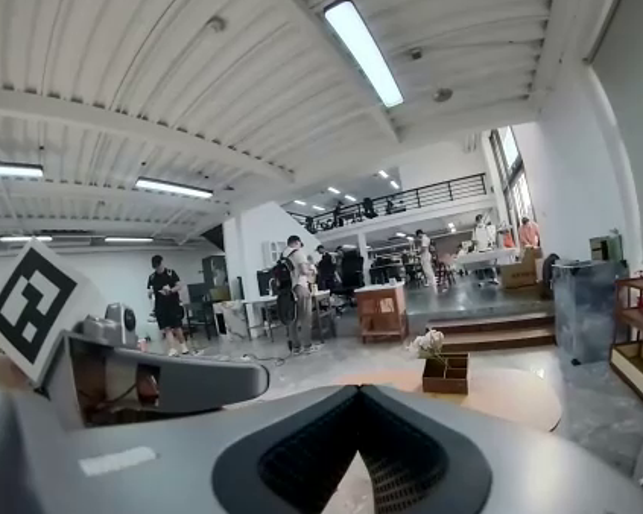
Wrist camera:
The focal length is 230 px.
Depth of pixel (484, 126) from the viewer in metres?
2.19 metres
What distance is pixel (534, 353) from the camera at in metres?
1.39 metres
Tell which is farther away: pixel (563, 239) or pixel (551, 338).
Pixel (563, 239)
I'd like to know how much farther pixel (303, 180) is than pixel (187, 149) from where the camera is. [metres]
1.33 metres
